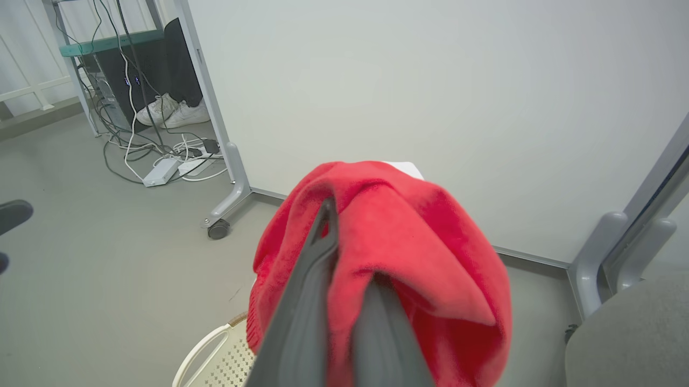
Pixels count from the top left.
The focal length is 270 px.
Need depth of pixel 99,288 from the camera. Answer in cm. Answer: ~67.6 cm
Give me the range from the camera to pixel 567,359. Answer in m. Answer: ~0.381 m
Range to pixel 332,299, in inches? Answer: ~2.5 in
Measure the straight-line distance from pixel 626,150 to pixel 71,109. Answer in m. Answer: ~2.925 m
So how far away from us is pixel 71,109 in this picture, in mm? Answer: ~1855 mm
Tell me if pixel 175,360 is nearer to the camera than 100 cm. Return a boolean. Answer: True
